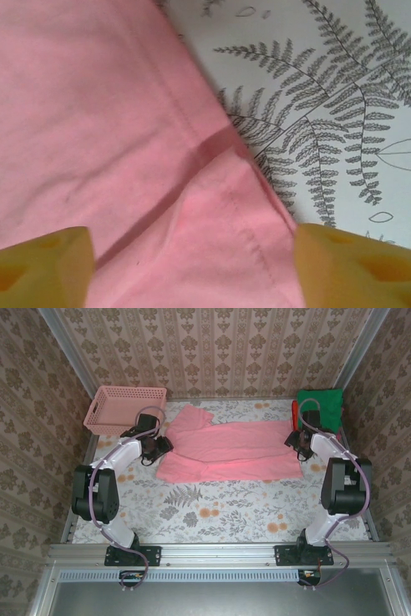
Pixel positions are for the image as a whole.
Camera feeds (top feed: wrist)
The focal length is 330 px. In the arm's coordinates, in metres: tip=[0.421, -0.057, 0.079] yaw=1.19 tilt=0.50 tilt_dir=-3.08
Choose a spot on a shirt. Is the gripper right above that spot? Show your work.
Shirt: at (46, 83)
Where the gripper would land: (222, 192)
Error right in the image ≈ -0.093 m
Error up in the image ≈ 0.055 m
Image right, in the arm's axes = (cos(yaw), sin(yaw)) = (cos(1.19), sin(1.19)) = (0.372, 0.928)
Image up, in the arm's axes = (-sin(yaw), cos(yaw)) = (-0.928, 0.372)
Move = error right · image right + error up · image up = -0.093 · (0.372, 0.928) + 0.055 · (-0.928, 0.372) = (-0.086, -0.066) m
Goal = tip + move = (0.421, -0.057) + (-0.086, -0.066) = (0.335, -0.123) m
Distance to move = √((-0.086)² + (-0.066)²) = 0.108 m
Lined up (within 0.02 m)? 0.108 ≥ 0.02, so no
